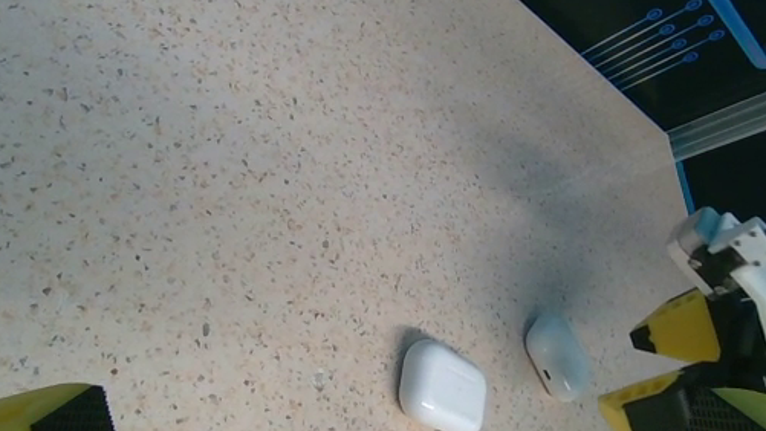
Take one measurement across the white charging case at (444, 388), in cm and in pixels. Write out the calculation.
Real span ≈ 4.4 cm
Edge pixels: (428, 426), (459, 354)
Apparent span = √((459 − 428)² + (426 − 354)²) = 78 px
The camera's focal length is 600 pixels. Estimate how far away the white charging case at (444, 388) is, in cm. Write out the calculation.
Depth = focal length × real span / apparent span = 600 × 4.4 / 78 = 33.8 cm
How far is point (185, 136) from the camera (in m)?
0.278
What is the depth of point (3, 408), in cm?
8.1
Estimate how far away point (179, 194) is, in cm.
26.5
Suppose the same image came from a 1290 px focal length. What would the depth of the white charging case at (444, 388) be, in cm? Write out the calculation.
Depth = focal length × real span / apparent span = 1290 × 4.4 / 78 = 72.8 cm
